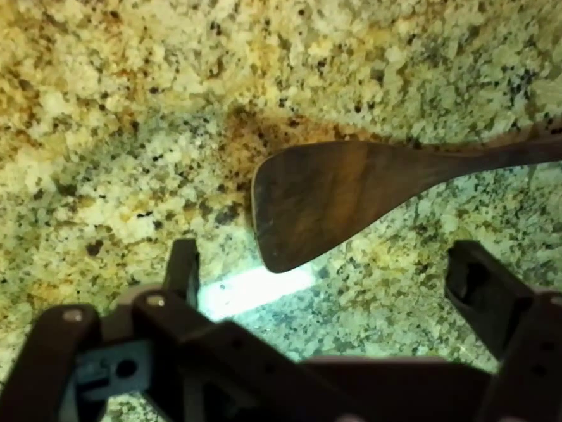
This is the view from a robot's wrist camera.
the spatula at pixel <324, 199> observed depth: 274 millimeters.
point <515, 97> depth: 318 millimeters.
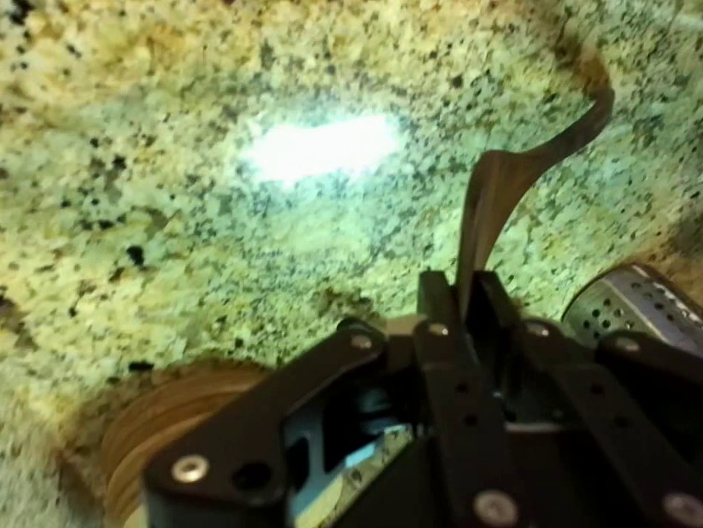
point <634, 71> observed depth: 377 millimeters.
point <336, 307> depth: 431 millimeters.
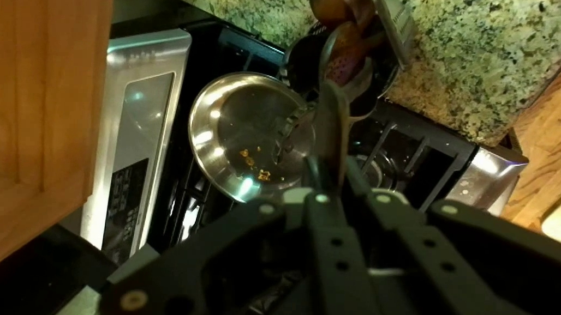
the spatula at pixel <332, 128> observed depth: 155 millimeters.
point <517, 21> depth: 561 millimeters.
